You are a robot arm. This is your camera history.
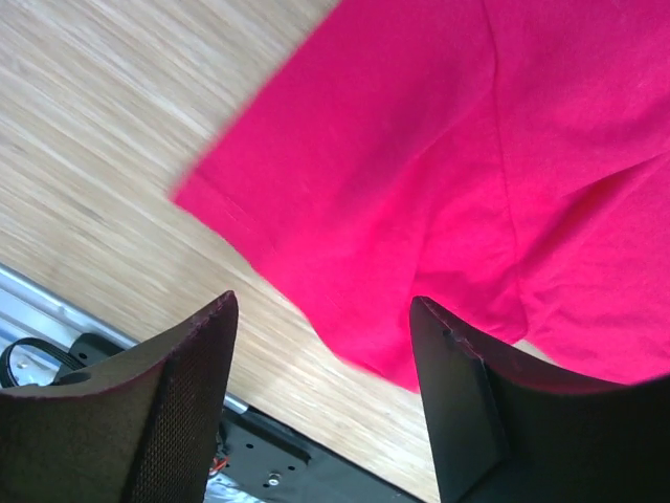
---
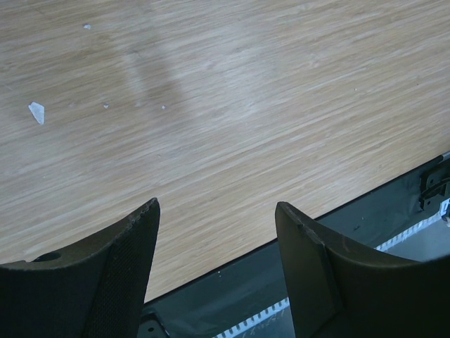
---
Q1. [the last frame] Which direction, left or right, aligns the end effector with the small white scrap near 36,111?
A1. left

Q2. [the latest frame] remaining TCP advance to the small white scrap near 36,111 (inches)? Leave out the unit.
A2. 3.1

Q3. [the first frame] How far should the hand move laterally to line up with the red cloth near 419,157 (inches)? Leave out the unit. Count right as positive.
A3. 1.7

